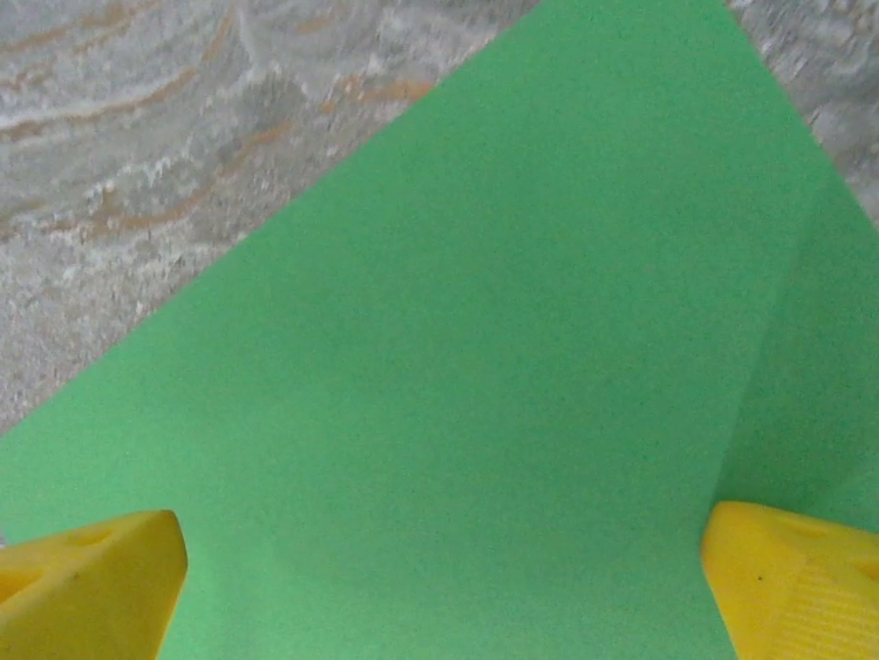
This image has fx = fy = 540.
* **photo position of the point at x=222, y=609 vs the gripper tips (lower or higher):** Lower.
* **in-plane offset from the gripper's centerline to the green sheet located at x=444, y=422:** Left by 0 millimeters; up by 11 millimeters.
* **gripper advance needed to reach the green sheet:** 17 millimeters.
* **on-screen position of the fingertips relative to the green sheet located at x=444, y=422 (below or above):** Below.
